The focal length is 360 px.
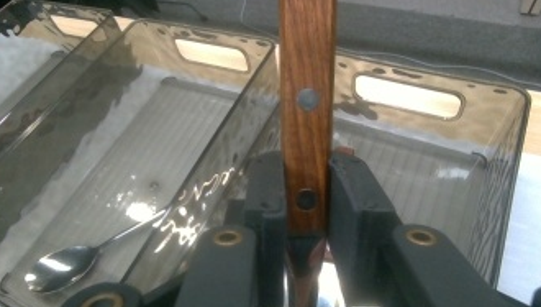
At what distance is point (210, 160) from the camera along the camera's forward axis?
0.817 ft

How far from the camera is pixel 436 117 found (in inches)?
11.14

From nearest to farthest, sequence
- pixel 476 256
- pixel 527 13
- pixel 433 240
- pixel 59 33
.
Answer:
1. pixel 433 240
2. pixel 476 256
3. pixel 59 33
4. pixel 527 13

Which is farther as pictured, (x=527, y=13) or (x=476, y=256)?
(x=527, y=13)

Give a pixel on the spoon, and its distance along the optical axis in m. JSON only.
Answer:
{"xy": [69, 263], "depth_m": 0.282}

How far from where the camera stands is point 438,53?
1.499m

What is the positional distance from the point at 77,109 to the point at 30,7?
0.206 metres

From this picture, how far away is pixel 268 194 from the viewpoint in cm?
7.7

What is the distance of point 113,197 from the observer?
324 millimetres

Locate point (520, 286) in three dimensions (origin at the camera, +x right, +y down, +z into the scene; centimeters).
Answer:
(16.9, 9.0, 23.6)

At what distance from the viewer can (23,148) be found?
28.4cm

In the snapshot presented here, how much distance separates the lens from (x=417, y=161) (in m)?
0.301

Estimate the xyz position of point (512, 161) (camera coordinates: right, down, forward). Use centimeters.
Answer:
(14.4, 0.5, 20.9)

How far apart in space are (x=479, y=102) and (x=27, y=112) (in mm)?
366

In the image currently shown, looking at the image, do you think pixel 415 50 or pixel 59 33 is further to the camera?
pixel 415 50

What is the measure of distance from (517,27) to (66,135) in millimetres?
1624

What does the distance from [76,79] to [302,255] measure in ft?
0.995

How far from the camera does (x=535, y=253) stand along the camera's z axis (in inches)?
9.71
